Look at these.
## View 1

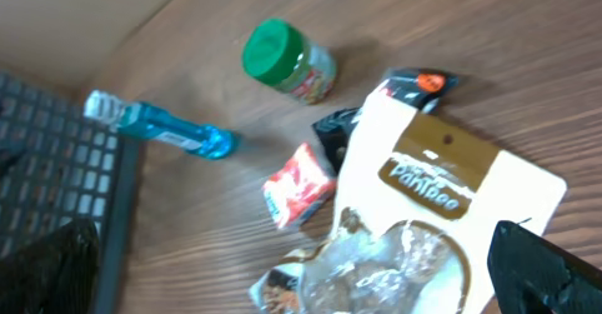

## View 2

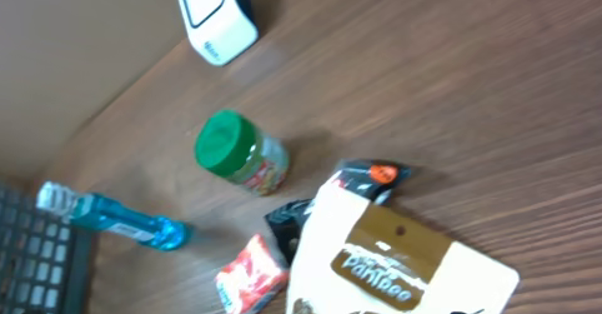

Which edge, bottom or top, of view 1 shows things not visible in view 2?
bottom
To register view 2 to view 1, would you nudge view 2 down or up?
up
